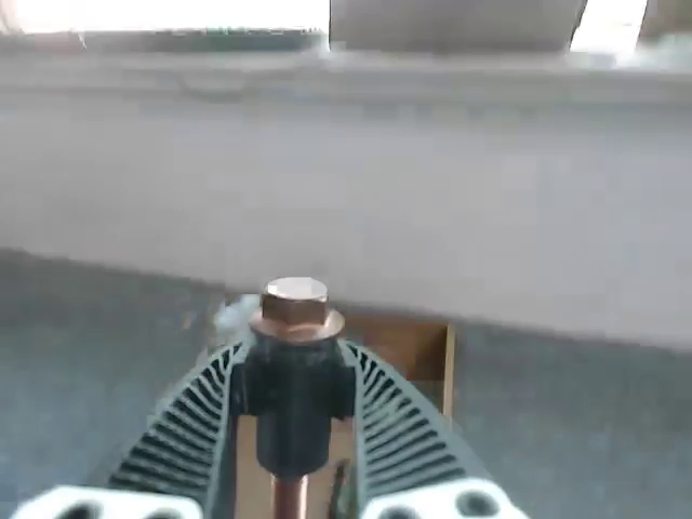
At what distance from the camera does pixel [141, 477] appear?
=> 0.077 meters
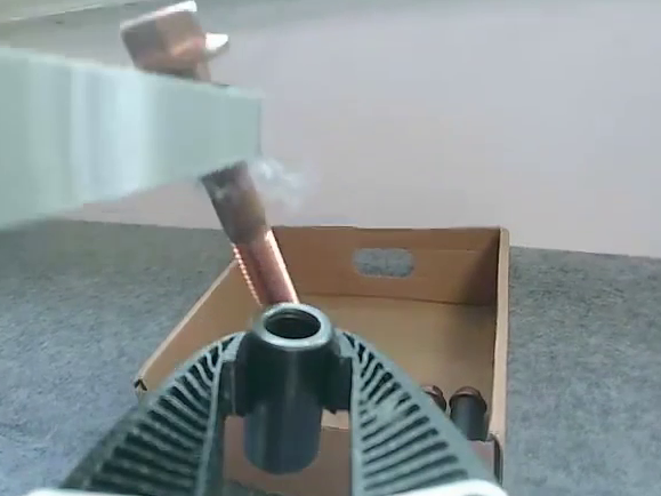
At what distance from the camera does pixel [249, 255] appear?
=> 0.114 meters
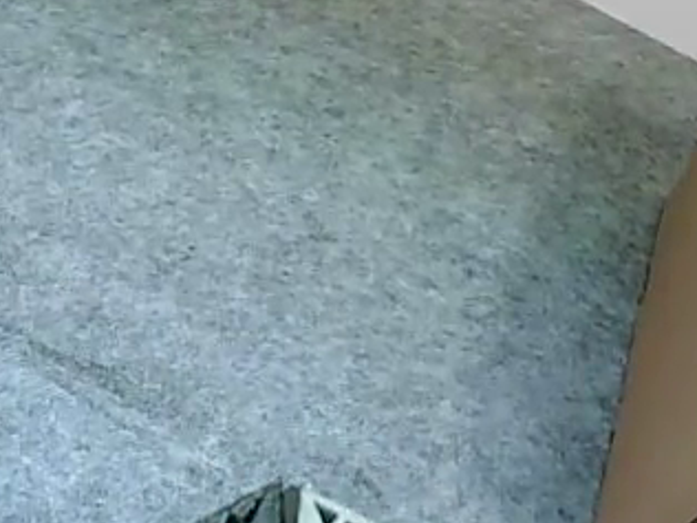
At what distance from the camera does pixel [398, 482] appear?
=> 0.229 meters
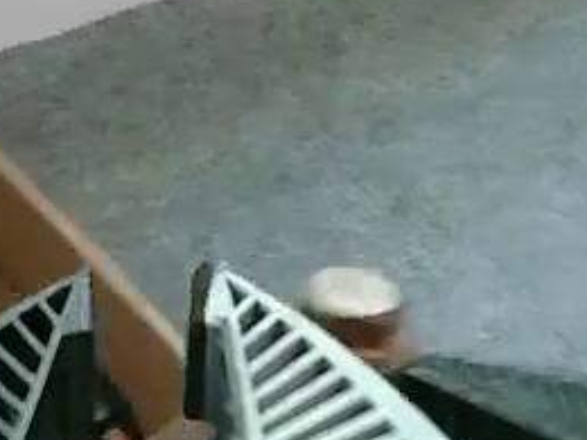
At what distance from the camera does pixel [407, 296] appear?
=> 0.393 meters
